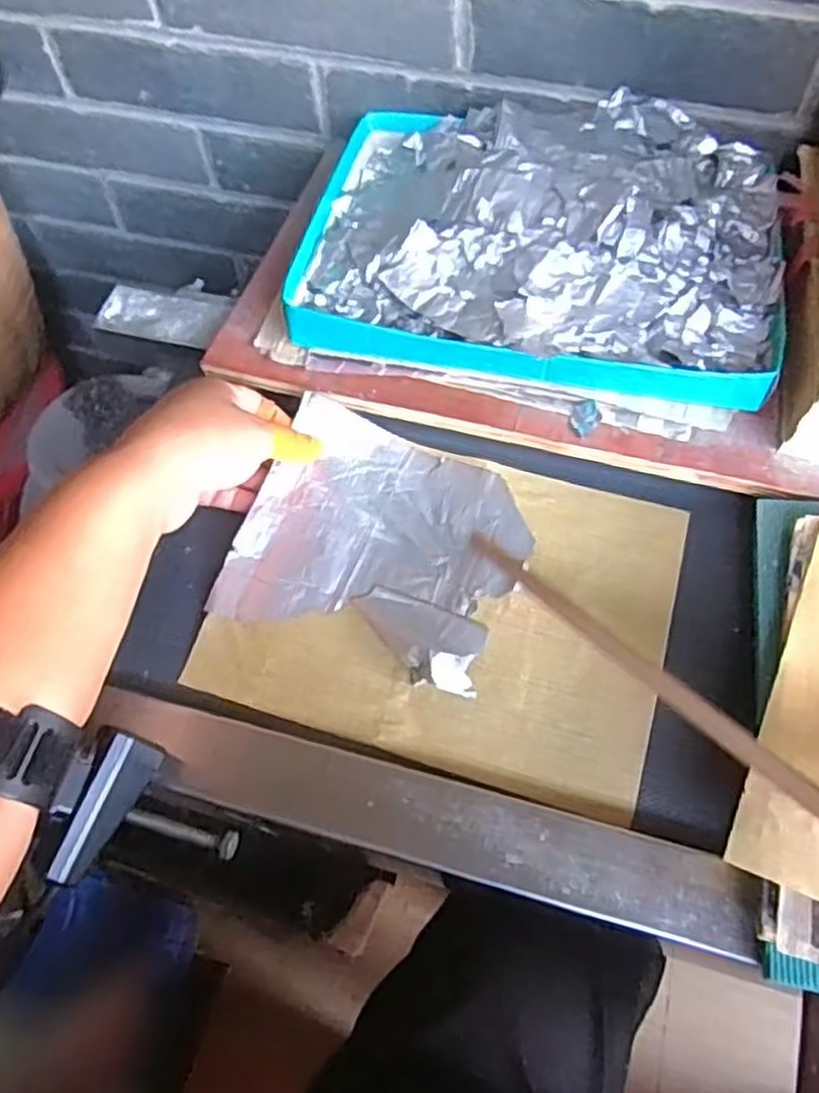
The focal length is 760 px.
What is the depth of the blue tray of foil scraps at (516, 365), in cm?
49.3
